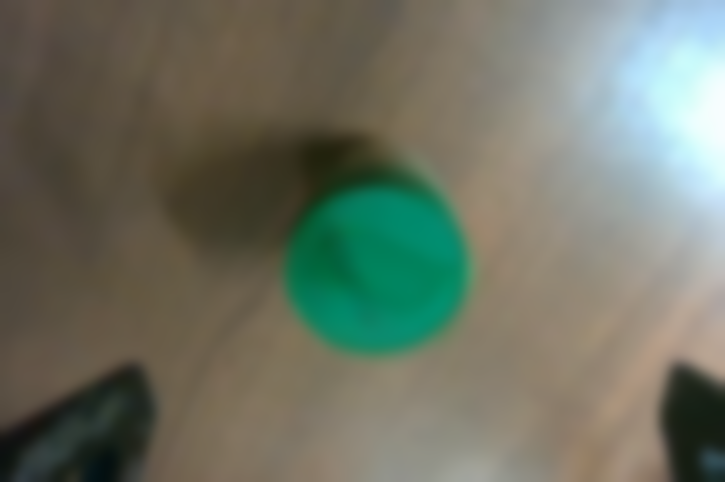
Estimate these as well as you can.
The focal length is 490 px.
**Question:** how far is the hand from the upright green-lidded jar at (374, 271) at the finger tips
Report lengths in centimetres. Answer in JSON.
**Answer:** {"value_cm": 7.9}

